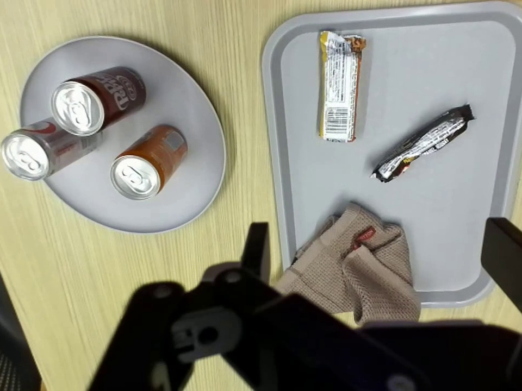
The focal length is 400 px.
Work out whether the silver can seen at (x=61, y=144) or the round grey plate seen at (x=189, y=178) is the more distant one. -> round grey plate
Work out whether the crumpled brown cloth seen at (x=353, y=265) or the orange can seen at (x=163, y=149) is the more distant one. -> crumpled brown cloth
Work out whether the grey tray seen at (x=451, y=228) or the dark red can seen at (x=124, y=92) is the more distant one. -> grey tray
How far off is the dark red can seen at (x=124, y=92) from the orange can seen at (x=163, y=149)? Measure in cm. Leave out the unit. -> 7.3
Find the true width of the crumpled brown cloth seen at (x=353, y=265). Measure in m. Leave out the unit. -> 0.162
